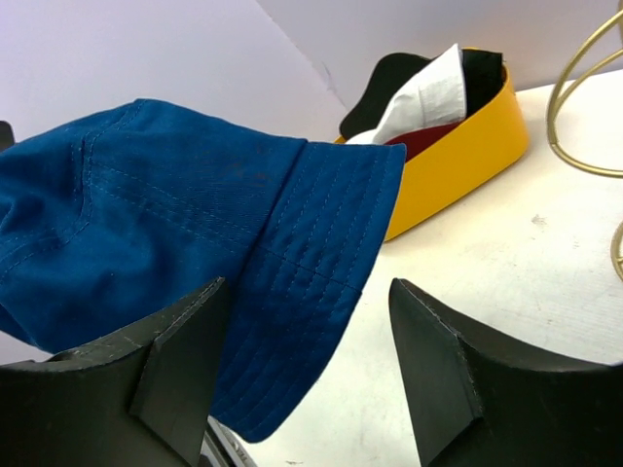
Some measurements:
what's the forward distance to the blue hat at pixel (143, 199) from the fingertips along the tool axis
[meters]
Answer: 0.04 m
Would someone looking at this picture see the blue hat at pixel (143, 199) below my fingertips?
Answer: no
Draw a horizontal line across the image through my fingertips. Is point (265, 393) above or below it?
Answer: below
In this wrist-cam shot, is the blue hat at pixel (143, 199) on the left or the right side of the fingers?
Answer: left
